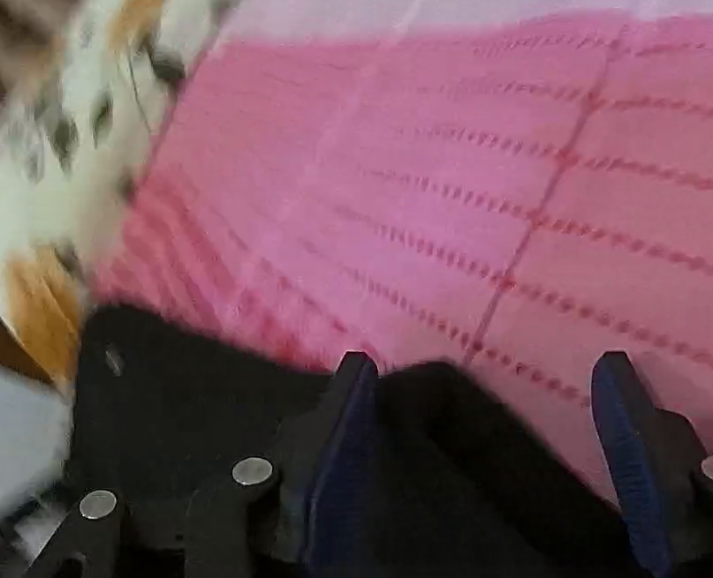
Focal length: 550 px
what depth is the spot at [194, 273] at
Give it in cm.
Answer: roughly 35.4 centimeters
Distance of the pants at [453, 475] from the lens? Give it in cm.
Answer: roughly 12.8 centimeters
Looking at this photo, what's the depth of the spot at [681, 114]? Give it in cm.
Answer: roughly 12.1 centimeters
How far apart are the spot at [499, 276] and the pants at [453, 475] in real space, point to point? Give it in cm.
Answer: roughly 6.0 centimeters
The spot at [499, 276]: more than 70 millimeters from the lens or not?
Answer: yes
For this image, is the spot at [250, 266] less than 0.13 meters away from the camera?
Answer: no
